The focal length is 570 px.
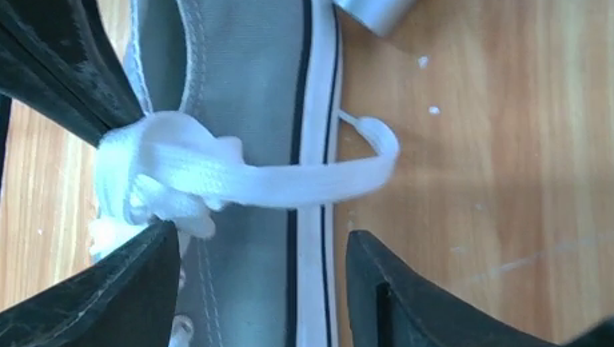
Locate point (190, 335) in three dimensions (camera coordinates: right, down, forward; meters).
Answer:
(-0.035, 0.049, 0.171)

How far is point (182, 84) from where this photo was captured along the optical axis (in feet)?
0.60

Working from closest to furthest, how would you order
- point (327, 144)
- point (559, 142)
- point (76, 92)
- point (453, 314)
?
point (453, 314) < point (76, 92) < point (559, 142) < point (327, 144)

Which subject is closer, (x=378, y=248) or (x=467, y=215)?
(x=378, y=248)

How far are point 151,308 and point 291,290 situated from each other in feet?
0.22

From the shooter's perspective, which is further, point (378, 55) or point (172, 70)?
point (378, 55)

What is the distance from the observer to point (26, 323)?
0.09m

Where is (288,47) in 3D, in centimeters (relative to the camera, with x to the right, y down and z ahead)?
(-0.6, -4.1, 18.6)

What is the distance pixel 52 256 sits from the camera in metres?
0.27

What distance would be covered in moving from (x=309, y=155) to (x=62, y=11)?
0.10 m

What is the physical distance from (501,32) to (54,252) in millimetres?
222

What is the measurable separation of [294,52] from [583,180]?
0.10 meters

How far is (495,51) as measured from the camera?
0.18 metres

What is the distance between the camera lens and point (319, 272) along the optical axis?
7.29 inches

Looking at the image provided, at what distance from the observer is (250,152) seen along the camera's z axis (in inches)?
7.07

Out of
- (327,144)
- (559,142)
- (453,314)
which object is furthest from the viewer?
(327,144)

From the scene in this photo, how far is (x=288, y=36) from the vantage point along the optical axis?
7.34 inches

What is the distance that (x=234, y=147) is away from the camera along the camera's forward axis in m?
0.14

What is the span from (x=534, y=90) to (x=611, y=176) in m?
0.03

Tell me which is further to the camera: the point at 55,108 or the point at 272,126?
the point at 272,126

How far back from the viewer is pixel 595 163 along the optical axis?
0.543 ft

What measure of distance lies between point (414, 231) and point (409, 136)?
32 millimetres

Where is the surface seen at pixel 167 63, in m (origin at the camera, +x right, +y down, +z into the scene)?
(-0.045, -0.035, 0.181)
